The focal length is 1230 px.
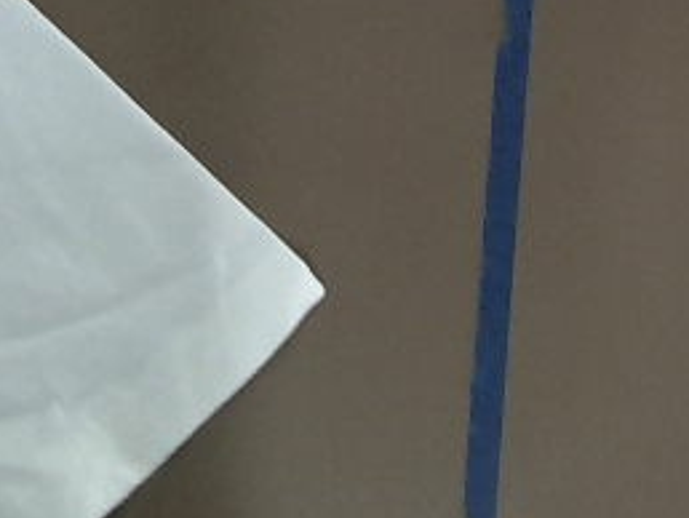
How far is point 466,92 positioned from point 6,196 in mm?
135

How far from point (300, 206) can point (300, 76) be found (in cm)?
3.8

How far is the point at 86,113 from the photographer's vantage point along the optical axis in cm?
35.7

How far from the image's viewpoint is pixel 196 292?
1.181 ft

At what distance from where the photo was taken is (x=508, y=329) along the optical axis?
36.1cm

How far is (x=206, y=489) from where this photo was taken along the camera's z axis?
0.367m

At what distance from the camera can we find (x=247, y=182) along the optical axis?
35.8 centimetres

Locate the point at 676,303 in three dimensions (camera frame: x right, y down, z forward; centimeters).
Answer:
(9.7, 1.3, 36.0)

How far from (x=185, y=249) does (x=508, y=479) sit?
11.4 centimetres

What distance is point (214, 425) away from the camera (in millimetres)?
365

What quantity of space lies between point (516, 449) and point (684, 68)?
0.122 m

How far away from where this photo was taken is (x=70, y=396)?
0.363m

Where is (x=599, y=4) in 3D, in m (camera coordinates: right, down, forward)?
(0.074, -0.074, 0.352)

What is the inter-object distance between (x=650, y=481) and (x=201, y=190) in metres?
0.155

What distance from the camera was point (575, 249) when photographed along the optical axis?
14.13 inches

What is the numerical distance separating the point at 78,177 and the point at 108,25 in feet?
0.146

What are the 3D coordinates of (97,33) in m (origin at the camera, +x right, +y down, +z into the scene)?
(-0.071, -0.065, 0.355)

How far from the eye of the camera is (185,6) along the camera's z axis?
1.162 ft
